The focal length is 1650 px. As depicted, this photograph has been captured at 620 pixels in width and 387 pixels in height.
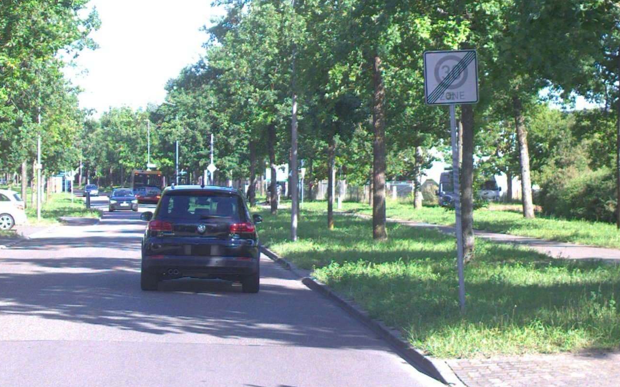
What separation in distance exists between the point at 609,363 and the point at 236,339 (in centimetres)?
467

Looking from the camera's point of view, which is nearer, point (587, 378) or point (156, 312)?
point (587, 378)

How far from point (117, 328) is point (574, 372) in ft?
20.9

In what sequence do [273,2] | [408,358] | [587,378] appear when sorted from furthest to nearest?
[273,2] → [408,358] → [587,378]

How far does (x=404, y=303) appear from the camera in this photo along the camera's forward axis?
67.1ft

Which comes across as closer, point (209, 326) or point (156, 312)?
point (209, 326)

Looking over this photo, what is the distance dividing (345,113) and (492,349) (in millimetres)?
34922

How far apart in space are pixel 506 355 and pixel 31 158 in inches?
2595

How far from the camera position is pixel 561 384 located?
13580 mm

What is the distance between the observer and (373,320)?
20660 mm

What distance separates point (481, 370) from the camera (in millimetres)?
14393

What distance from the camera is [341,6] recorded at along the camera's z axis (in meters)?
43.0

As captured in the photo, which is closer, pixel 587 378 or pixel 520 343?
pixel 587 378

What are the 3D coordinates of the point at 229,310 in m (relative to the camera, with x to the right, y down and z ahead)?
(-1.06, 1.54, 21.78)

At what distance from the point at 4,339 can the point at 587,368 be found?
6395 mm

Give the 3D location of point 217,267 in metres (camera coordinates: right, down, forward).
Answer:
(-1.37, 1.09, 24.35)

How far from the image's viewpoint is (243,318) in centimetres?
2065

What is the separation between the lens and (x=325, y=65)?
4399 centimetres

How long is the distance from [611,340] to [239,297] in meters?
9.99

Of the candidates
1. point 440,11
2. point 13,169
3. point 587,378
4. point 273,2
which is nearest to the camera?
point 587,378

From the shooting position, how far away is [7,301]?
2332cm

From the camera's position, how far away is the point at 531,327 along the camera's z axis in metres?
16.3

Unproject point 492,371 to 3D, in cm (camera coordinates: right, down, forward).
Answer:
(159, 154, 1442)
